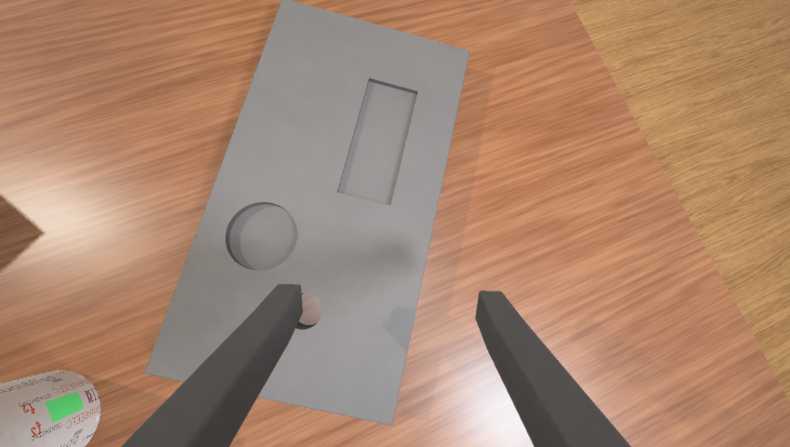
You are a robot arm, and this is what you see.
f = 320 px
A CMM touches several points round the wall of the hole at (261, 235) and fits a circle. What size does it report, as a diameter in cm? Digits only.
3.3
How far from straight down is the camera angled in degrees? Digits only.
13
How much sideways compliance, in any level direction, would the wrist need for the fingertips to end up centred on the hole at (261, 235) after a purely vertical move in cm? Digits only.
6.5
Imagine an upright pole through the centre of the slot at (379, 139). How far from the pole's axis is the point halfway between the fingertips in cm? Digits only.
8.2
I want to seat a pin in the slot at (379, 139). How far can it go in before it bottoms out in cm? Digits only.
0.3
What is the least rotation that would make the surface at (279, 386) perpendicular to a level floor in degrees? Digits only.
90
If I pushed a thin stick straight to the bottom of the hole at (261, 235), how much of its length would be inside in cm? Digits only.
0.5
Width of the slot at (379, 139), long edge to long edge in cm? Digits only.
2.8
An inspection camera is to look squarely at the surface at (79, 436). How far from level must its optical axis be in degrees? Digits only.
2
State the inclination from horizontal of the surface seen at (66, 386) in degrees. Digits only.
88
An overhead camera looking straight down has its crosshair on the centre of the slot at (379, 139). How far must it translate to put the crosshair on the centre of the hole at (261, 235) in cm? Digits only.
7.7
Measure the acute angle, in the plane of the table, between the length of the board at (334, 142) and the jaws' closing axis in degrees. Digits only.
79
